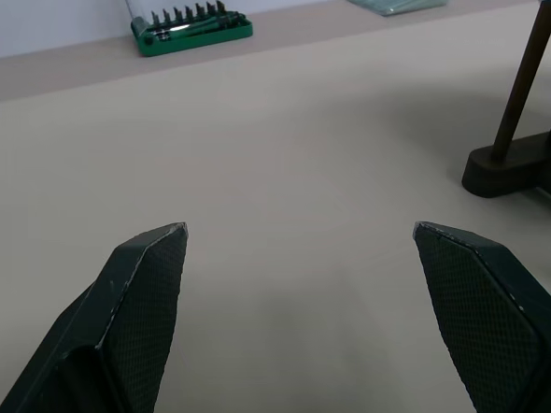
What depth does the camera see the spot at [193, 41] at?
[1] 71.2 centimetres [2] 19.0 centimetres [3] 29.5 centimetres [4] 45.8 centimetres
[4] 45.8 centimetres

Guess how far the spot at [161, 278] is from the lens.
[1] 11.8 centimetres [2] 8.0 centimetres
[2] 8.0 centimetres

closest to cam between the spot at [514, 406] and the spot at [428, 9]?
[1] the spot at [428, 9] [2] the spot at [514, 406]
[2] the spot at [514, 406]

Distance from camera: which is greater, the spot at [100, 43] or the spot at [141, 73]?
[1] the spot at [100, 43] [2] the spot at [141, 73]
[1] the spot at [100, 43]

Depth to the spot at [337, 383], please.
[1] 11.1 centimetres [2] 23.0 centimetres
[1] 11.1 centimetres

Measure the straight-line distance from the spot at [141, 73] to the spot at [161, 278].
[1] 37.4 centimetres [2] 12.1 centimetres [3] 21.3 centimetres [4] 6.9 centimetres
[1] 37.4 centimetres

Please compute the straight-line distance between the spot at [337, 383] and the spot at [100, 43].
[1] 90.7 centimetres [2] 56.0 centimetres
[2] 56.0 centimetres

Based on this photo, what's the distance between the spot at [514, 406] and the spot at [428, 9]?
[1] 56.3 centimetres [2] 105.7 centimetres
[1] 56.3 centimetres

